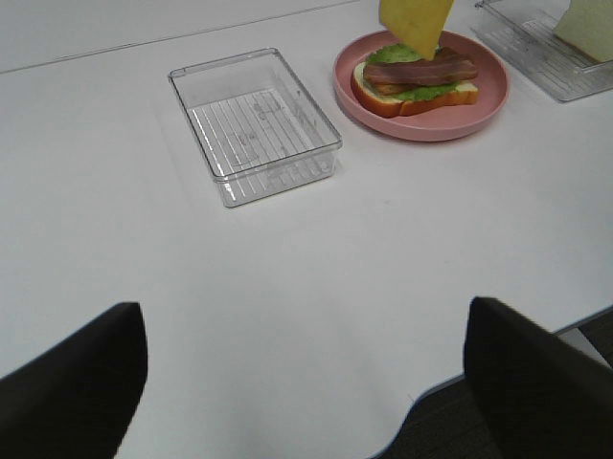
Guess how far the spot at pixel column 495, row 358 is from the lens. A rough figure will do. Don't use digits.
eleven centimetres

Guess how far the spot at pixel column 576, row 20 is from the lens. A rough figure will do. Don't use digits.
sixty-four centimetres

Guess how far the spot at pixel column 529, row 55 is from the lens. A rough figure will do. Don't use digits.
sixty-one centimetres

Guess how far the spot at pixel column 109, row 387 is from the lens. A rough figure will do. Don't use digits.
ten centimetres

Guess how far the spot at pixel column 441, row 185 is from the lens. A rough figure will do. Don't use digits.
forty-nine centimetres

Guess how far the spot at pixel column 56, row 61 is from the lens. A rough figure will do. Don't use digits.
sixty-four centimetres

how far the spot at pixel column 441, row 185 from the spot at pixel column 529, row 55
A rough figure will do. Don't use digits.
twenty-five centimetres

